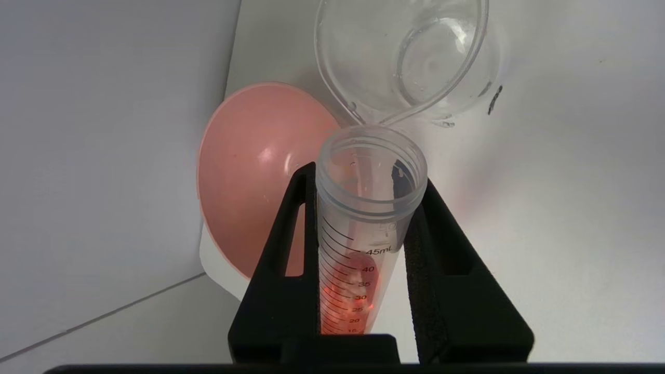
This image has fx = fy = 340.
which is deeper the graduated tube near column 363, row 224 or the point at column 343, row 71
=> The point at column 343, row 71
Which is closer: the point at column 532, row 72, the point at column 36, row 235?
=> The point at column 532, row 72
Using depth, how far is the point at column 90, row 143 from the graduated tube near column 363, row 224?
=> 25.8 cm
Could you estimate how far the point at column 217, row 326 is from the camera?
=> 50.8 cm
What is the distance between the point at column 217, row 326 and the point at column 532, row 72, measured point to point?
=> 51.0 cm
